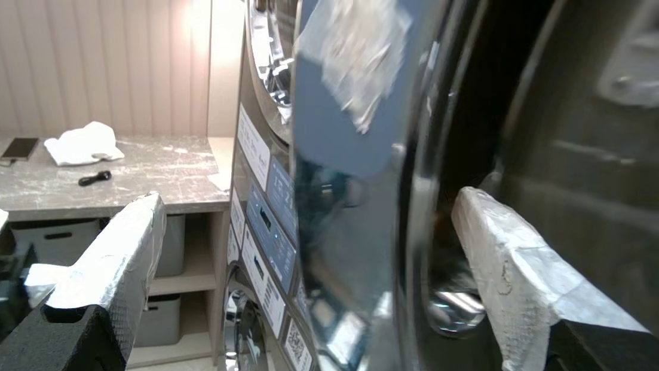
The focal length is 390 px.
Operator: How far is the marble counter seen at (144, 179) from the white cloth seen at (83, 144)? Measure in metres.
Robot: Approximately 0.23 metres
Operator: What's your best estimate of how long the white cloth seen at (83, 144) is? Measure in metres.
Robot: Approximately 0.21 metres
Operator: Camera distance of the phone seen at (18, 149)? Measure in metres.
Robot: Approximately 1.29 metres
